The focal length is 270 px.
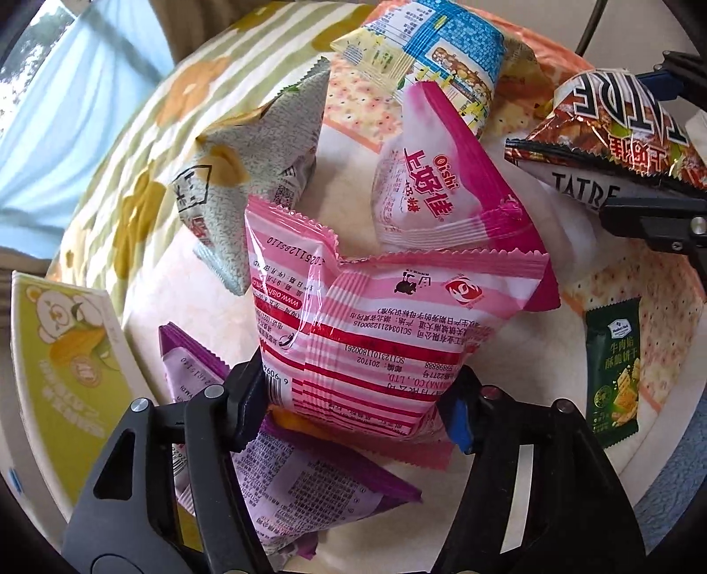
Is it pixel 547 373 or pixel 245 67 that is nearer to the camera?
pixel 547 373

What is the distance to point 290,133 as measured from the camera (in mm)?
112

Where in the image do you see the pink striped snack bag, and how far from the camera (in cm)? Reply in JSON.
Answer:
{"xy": [380, 335], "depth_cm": 6.9}

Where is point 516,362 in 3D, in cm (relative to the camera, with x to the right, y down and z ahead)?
(8.1, 4.5, 11.3)

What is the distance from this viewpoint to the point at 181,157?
0.499 meters

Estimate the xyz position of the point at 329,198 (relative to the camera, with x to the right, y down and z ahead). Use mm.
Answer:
(-14, -45, 159)

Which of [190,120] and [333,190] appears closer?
[333,190]

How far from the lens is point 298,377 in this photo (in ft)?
0.254

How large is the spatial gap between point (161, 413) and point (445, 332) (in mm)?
89

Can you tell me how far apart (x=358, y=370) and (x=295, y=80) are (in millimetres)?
566

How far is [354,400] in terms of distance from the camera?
0.244 feet

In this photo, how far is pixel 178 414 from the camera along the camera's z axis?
0.204 ft

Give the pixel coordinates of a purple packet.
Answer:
[287,481]

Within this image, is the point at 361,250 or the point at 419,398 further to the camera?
the point at 361,250

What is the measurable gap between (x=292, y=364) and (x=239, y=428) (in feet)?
0.084

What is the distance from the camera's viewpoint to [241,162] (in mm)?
103

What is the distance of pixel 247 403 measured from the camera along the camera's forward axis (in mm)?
69

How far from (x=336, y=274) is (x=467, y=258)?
37mm

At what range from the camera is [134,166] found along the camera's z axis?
56.9 cm

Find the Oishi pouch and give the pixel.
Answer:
(442, 185)
